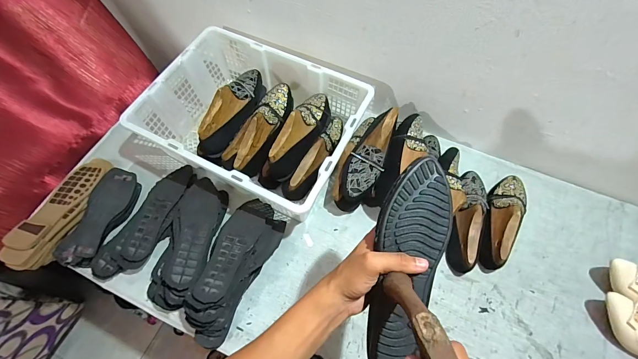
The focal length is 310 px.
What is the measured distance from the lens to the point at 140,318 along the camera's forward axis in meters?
1.305

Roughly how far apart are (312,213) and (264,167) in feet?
0.524

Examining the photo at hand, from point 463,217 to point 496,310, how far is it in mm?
201

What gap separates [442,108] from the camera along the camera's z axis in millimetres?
749

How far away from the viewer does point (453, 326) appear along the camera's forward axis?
2.081 feet

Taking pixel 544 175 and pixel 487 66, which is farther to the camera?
pixel 544 175

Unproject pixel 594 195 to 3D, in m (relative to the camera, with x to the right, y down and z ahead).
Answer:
(0.658, 0.039, 0.740)

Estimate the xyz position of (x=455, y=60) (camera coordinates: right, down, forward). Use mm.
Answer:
(275, -239, 625)

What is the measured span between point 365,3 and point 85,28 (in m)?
0.745

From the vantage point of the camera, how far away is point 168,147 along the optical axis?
0.652 m

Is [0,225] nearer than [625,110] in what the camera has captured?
No

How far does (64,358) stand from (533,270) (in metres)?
1.660

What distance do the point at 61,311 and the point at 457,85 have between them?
1.441 meters

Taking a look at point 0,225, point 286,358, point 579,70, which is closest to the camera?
point 286,358

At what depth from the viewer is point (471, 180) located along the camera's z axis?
741 millimetres

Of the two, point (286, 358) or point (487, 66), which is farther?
point (487, 66)

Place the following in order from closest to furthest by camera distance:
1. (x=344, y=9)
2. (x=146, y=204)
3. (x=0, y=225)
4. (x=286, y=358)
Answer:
(x=286, y=358) → (x=344, y=9) → (x=146, y=204) → (x=0, y=225)

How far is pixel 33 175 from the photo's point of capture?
0.817 metres

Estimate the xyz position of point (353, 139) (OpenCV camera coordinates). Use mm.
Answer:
(83, -95, 740)

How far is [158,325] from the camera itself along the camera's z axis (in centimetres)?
129.0

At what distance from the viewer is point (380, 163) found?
667 millimetres

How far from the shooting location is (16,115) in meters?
0.741

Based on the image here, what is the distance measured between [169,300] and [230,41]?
2.060ft
